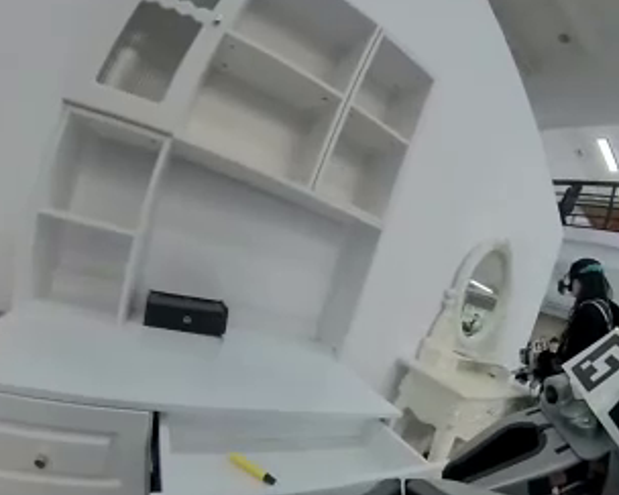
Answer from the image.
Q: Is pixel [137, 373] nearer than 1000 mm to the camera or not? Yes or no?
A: yes
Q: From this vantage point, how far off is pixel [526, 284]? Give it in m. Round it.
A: 1.73 m
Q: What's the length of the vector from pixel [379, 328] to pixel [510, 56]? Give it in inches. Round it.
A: 67 in
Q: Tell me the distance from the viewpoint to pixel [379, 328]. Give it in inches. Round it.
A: 51 in
